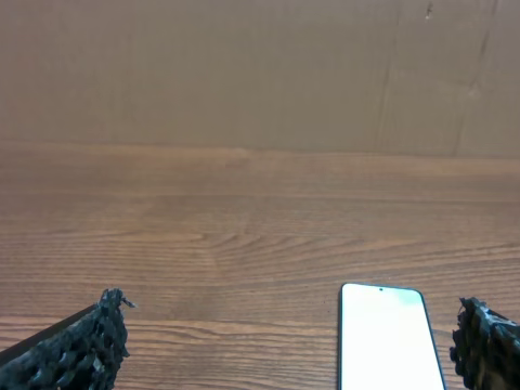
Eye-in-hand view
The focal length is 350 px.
the move, not forward, that aims the claw at the phone near [389, 361]? Roughly is fine. Don't use digits.
Seven centimetres right / sixteen centimetres down
How far away along the pointing direction is the phone near [389, 361] from the gripper fingertips? Roughly is fine. Don't use digits.
Eleven centimetres
